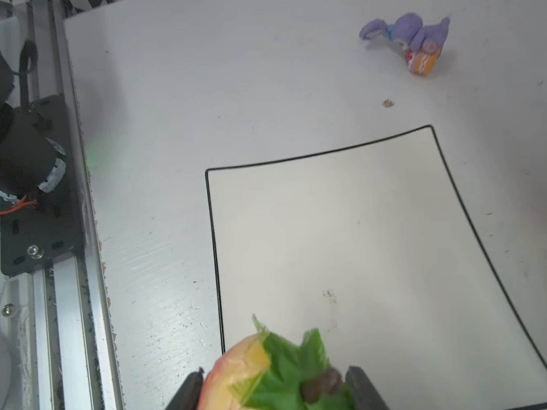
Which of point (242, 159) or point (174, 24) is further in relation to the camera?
point (174, 24)

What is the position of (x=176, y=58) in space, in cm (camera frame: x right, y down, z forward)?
(-12.5, -17.3, 35.9)

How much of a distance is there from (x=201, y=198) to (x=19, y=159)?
0.509ft

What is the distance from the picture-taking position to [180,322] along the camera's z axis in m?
0.218

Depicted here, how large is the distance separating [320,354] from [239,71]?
332 mm

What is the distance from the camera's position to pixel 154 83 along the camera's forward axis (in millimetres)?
340

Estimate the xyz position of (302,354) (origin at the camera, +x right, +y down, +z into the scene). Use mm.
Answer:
(8, 40, 78)

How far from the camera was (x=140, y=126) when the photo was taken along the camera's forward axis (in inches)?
12.22

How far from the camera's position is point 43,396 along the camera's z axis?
191 millimetres

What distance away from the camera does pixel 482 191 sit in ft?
0.875

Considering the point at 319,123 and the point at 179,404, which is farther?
the point at 319,123

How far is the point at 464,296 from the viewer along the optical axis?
227mm

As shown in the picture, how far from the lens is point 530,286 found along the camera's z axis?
0.231 m

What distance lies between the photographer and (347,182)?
27.4 cm

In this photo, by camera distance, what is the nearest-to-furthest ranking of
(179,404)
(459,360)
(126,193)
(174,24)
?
(179,404) → (459,360) → (126,193) → (174,24)

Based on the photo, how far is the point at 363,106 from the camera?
1.038ft

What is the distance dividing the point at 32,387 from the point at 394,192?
337 millimetres

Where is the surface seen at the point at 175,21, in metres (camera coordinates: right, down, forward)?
(-0.136, -0.235, 0.390)

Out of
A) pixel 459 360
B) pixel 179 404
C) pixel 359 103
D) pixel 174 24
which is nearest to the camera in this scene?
pixel 179 404

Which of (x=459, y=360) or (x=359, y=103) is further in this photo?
(x=359, y=103)

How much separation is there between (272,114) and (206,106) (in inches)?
3.04

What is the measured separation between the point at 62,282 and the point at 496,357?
352 mm

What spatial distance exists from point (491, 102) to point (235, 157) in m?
0.269
